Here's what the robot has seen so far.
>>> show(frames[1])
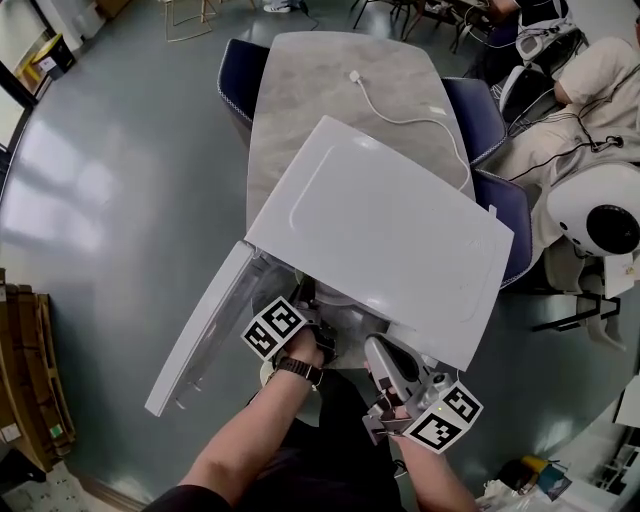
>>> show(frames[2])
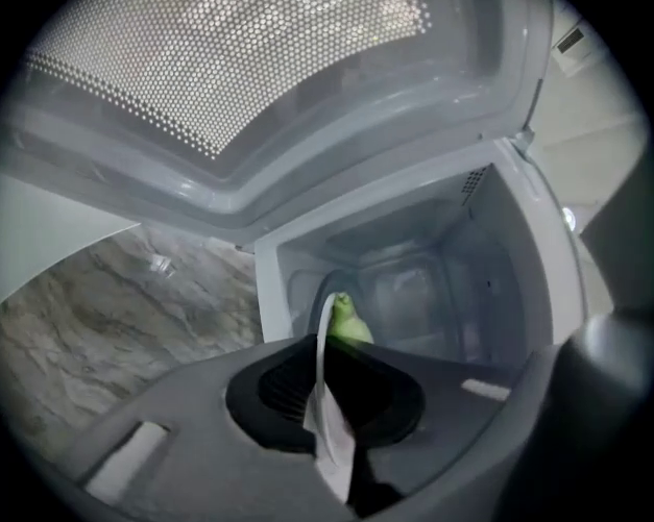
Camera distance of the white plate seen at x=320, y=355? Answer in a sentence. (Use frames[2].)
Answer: The white plate seen at x=320, y=355 is at a depth of 4.0 inches.
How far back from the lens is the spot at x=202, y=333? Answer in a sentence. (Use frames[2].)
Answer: From the lens, the spot at x=202, y=333 is about 3.7 inches away.
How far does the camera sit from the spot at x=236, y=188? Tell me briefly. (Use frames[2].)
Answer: The spot at x=236, y=188 is at a depth of 3.1 inches.
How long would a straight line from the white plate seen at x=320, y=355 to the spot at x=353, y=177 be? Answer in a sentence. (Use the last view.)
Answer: The actual distance between the white plate seen at x=320, y=355 and the spot at x=353, y=177 is close to 4.7 inches.
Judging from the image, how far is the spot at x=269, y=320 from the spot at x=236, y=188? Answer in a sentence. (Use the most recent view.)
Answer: Taking depth into account, the spot at x=269, y=320 and the spot at x=236, y=188 are 3.9 inches apart.
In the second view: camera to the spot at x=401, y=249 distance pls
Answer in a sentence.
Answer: The camera sees the spot at x=401, y=249 at a depth of 11.3 inches.
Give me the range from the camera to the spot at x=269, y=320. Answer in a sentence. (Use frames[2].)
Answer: Looking through the camera, the spot at x=269, y=320 is about 4.7 inches away.
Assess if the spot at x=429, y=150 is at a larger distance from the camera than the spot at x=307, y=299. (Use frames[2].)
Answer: no
